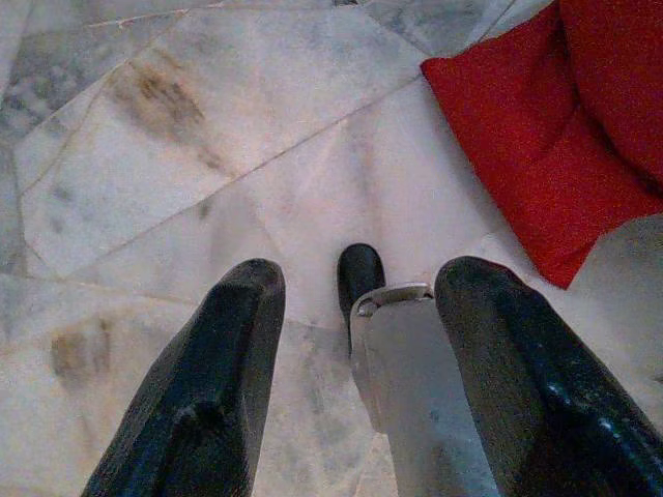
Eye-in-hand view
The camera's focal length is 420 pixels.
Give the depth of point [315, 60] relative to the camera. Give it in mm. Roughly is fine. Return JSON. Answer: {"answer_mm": 654}
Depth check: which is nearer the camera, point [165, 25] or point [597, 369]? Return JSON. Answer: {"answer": "point [597, 369]"}
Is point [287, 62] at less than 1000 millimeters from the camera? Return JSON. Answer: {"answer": true}
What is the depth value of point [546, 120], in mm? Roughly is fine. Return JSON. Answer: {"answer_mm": 547}
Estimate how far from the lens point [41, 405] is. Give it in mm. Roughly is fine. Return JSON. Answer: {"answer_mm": 647}
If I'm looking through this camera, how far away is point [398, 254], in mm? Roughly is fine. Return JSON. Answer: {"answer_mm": 640}
